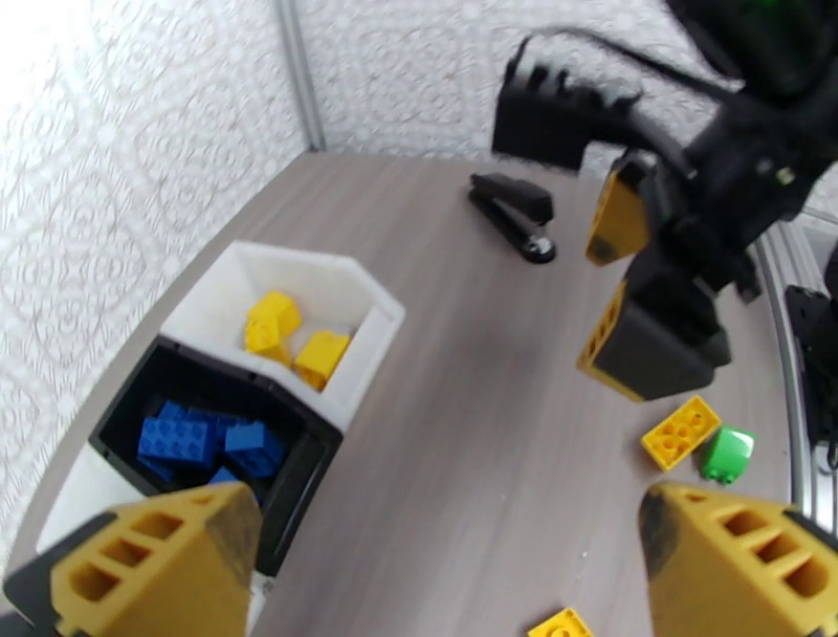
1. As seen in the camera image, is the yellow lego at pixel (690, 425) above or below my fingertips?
above
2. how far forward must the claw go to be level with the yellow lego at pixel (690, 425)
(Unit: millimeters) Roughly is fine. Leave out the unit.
144
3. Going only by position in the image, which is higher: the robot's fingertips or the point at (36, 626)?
the robot's fingertips
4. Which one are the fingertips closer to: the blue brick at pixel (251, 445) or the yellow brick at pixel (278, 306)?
blue brick
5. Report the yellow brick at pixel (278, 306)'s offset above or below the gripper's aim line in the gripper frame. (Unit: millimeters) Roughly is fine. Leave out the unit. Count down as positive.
+95
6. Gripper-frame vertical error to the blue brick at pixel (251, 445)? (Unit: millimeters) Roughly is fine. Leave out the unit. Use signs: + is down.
+128
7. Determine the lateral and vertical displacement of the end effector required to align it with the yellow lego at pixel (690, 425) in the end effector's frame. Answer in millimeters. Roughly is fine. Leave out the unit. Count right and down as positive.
+185, +122
